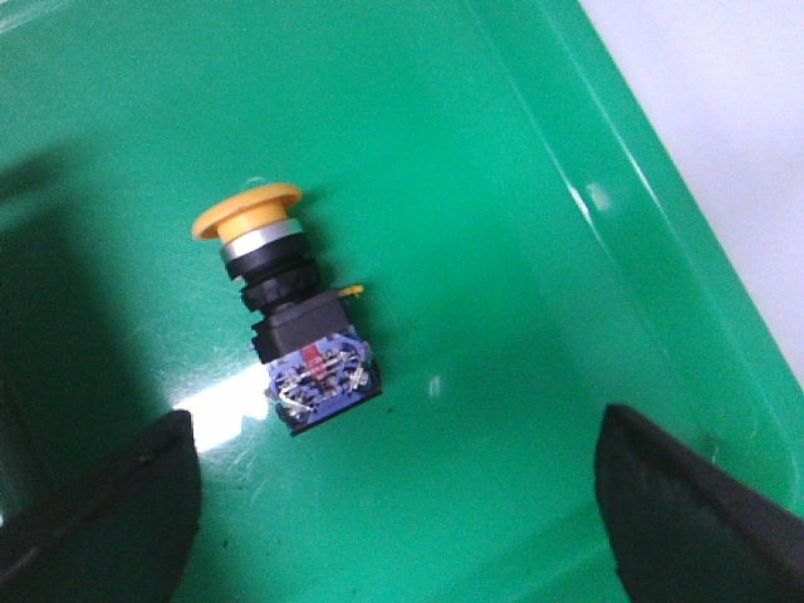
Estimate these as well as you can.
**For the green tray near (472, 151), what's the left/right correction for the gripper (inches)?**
right: 1.0

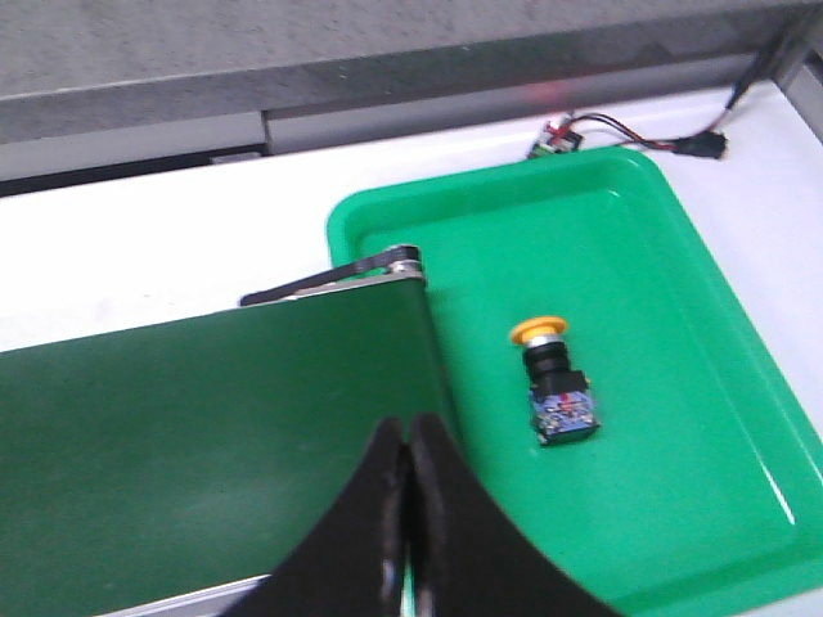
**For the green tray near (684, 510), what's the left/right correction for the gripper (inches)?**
right: 6.3

